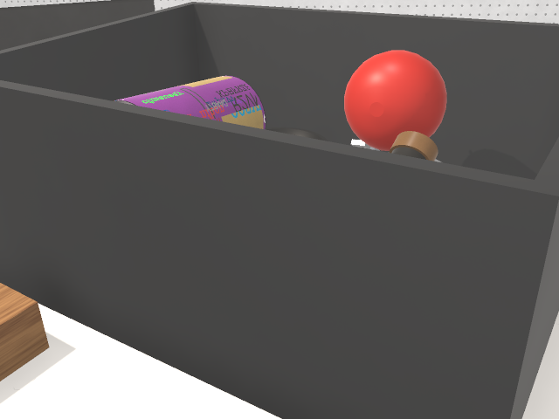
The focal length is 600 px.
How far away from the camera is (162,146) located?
0.30 m

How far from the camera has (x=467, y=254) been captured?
23.6 centimetres

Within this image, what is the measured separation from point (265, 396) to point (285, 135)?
0.16 meters

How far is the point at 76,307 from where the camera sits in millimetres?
414

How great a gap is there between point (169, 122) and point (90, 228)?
11.1 cm

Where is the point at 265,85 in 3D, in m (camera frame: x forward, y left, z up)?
(0.605, 0.015, 0.126)

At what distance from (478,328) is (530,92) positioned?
29.3 cm

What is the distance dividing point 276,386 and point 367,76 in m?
0.22

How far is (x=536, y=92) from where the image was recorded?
18.74 inches

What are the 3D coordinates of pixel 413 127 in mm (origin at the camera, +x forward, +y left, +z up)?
(424, -94, 58)

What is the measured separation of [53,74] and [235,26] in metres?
0.20

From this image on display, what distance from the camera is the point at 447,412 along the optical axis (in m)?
0.28

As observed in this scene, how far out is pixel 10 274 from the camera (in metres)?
0.45

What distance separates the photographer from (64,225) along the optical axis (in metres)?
0.38

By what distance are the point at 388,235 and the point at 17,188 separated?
0.26 meters

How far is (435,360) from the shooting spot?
0.873 ft

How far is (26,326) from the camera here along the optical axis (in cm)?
37.7

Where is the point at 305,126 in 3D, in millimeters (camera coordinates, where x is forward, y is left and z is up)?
(600, -26, 84)
